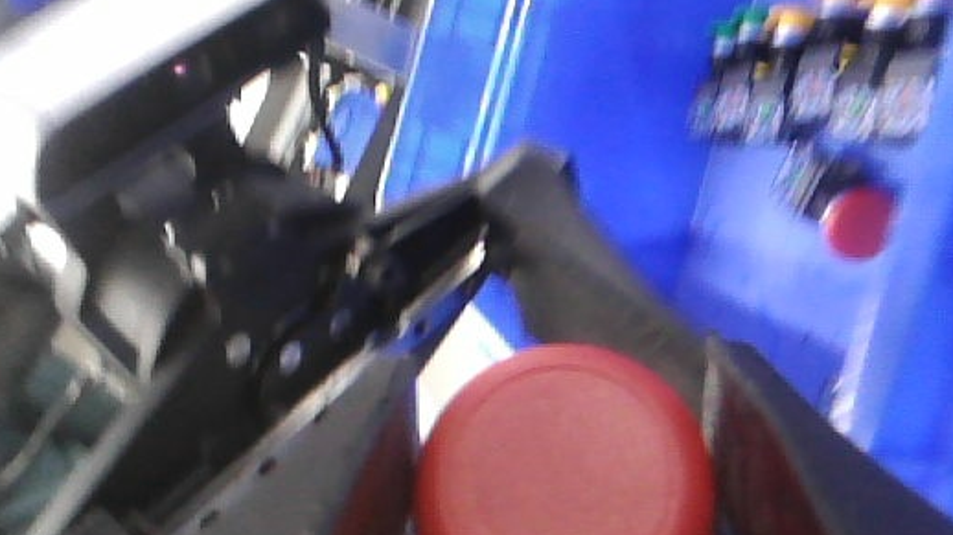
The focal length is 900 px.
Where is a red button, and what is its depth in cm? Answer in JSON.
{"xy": [563, 489], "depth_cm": 10.1}
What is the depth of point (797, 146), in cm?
51.6
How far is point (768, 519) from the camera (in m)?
0.090
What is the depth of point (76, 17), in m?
0.176
